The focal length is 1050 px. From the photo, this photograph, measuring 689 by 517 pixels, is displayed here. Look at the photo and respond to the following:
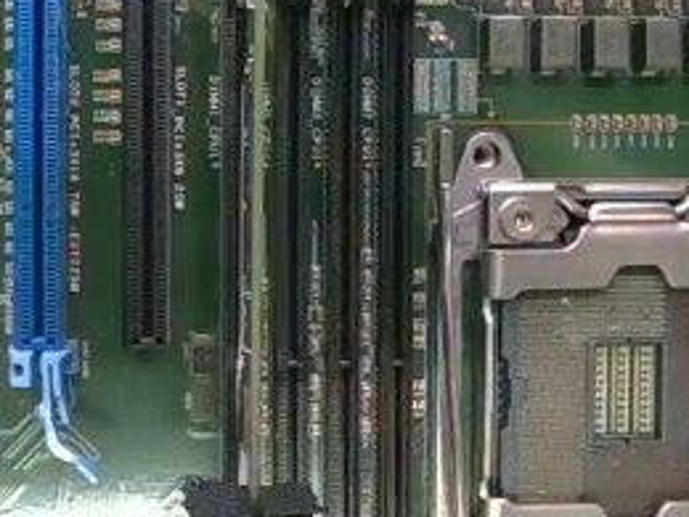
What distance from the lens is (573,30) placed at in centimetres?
20.9

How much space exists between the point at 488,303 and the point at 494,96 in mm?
41

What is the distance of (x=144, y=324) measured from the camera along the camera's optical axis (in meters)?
0.20

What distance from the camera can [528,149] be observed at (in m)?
0.21

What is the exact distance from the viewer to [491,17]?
20.7cm

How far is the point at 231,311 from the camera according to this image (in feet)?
0.67

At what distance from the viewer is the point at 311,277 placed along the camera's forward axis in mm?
207

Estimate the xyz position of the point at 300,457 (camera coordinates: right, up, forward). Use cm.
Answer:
(-0.9, -3.9, 20.9)

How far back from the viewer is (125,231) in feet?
0.65

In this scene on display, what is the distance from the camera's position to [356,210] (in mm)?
207

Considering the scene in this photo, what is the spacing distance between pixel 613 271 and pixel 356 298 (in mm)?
50

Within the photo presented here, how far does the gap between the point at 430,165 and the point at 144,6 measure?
0.06 meters

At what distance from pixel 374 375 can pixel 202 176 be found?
5.2 centimetres

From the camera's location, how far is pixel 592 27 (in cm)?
20.9

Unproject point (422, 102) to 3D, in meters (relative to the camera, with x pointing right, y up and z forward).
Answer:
(0.015, 0.031, 0.209)

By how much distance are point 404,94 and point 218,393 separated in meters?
0.07

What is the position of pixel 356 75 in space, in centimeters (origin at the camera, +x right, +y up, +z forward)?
(0.2, 3.6, 20.5)

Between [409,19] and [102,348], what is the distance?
0.288 feet
